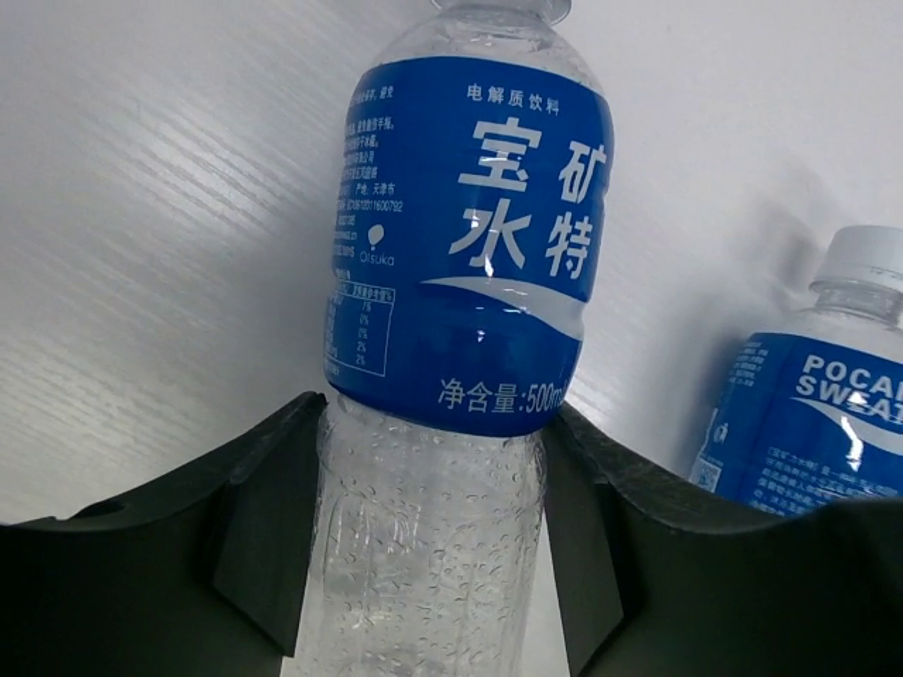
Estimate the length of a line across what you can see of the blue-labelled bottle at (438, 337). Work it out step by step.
Real span ≈ 5.6 cm
Opposite edges: (326, 326), (577, 352)
Span in the image = √((577 − 326)² + (352 − 326)²) = 252 px
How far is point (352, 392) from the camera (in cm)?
11.8
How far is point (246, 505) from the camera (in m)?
0.089
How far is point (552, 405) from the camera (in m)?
0.121
